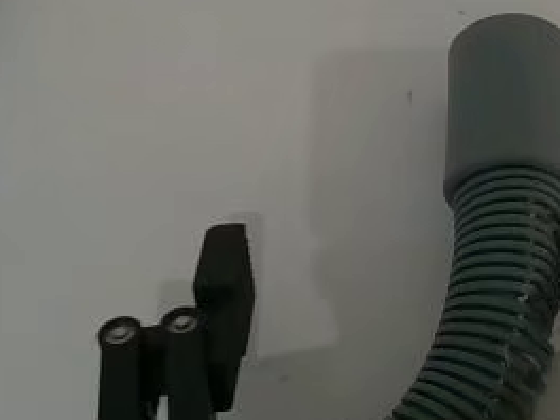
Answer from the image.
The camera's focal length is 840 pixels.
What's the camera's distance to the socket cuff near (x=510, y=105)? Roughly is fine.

6 in from the camera.

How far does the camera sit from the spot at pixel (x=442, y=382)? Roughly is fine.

Approximately 6 in.

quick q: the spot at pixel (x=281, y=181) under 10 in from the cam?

yep

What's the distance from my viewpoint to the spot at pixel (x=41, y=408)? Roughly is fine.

Around 7 in.

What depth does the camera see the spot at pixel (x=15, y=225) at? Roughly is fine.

Looks like 8 in.

